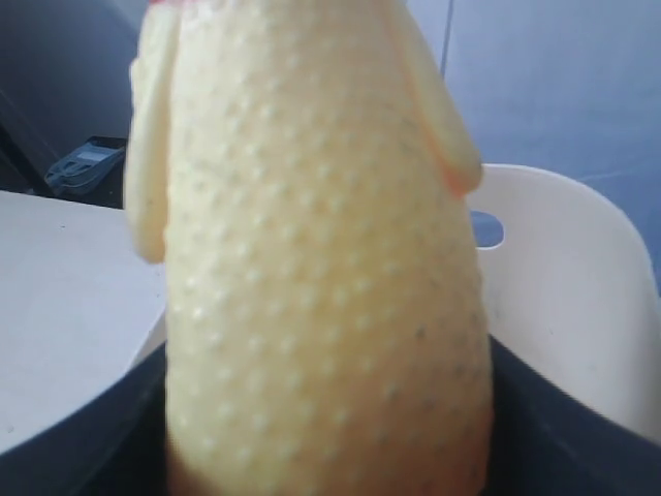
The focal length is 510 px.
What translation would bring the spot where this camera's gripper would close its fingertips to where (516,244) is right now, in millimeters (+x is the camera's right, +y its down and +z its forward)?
(90, -23, 123)

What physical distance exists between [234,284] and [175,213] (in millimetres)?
17

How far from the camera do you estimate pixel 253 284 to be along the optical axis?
0.069 m

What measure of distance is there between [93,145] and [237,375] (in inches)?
43.47

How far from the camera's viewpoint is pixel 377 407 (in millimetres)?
67

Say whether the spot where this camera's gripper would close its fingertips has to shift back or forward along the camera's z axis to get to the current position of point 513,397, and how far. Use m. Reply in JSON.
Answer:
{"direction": "back", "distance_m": 0.034}

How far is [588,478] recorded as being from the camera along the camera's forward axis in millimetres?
62

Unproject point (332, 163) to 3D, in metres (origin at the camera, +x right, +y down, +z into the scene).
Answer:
(0.000, -0.009, 0.072)

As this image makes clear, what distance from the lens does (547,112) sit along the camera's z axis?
396mm

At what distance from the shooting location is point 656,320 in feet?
0.522

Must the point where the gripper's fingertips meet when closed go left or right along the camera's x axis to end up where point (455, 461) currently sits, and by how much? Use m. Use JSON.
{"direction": "right", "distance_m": 0.019}

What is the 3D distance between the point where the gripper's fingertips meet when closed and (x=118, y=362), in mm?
340

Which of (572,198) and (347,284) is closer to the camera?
(347,284)

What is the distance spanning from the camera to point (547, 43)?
14.05 inches

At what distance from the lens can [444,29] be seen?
0.385m

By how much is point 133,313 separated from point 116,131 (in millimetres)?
701

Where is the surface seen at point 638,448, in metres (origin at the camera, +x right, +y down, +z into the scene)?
(0.042, 0.030, 0.069)

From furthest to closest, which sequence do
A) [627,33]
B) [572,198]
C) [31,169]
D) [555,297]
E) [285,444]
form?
[31,169], [627,33], [555,297], [572,198], [285,444]

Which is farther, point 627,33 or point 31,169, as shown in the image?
point 31,169

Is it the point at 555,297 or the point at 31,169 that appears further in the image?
the point at 31,169

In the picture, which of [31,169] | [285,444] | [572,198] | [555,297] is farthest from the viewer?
[31,169]

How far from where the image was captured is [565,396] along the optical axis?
86mm

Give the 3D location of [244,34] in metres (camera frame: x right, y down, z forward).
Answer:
(-0.013, -0.029, 0.078)

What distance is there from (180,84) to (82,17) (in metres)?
0.876

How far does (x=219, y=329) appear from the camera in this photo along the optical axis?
2.75 inches
